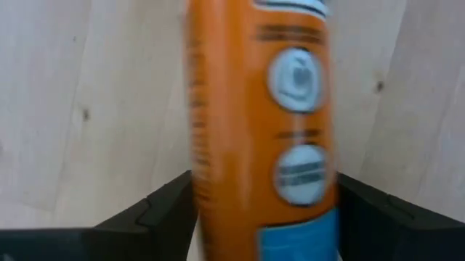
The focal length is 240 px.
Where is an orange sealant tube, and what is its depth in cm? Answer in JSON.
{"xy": [264, 177], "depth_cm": 6.8}
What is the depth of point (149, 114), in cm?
10.2
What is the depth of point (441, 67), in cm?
9.3
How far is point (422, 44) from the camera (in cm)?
9.2
